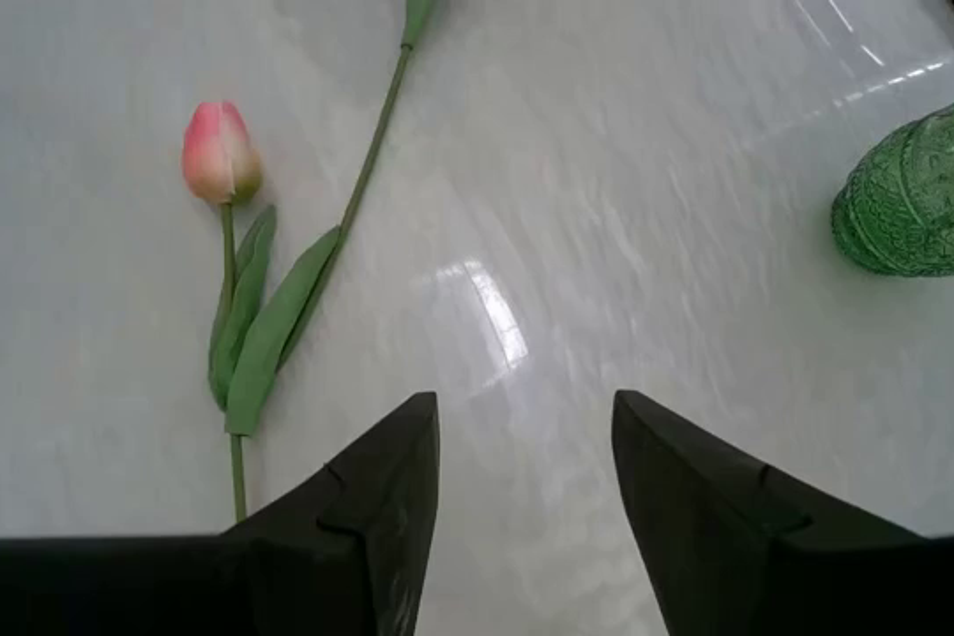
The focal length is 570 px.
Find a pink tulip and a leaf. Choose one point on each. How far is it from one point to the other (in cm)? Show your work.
Pink tulip: pixel (219, 152), depth ≈ 24.5 cm
Leaf: pixel (278, 318), depth ≈ 25.0 cm
Offset in the image plane ≈ 7.5 cm
Depth offset = 25.0 - 24.5 = 0.5 cm
Straight-line distance = sqrt(offset in the image plane^2 + depth offset^2) = sqrt(7.5^2 + 0.5^2) = 7.5 cm
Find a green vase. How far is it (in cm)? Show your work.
Pixel: (933, 200)
Opposite edges: (931, 115), (931, 276)
Apparent size = 276 - 115 = 161 px
True size ≈ 7.0 cm
Depth = focal length * true size / apparent size = 570 * 7.0 / 161 = 24.8 cm
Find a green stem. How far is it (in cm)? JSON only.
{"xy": [235, 439], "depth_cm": 24.1}
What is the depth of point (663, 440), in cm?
8.2
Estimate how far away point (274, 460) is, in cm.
24.6
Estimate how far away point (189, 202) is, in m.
0.27
